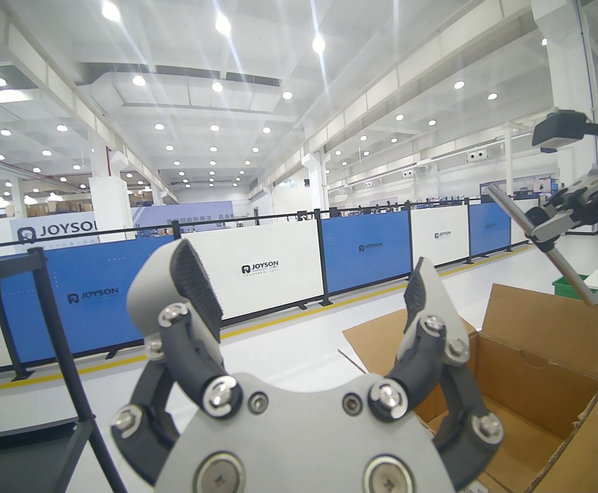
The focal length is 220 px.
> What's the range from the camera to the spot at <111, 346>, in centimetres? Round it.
193 centimetres
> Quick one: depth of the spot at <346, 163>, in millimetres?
8553 millimetres
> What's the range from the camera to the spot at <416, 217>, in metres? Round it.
3.14 metres
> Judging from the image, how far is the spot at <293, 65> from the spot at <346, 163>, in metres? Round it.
4.02 metres
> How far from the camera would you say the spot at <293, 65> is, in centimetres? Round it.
518 centimetres
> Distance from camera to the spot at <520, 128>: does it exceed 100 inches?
yes
